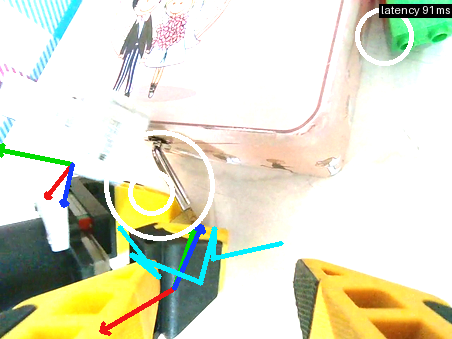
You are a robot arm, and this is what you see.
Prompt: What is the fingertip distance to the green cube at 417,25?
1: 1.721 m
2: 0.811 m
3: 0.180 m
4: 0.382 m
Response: 3

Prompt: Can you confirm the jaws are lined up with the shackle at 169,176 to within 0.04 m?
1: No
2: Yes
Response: 1

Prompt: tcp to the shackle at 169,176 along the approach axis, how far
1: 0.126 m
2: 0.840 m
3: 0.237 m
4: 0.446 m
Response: 1

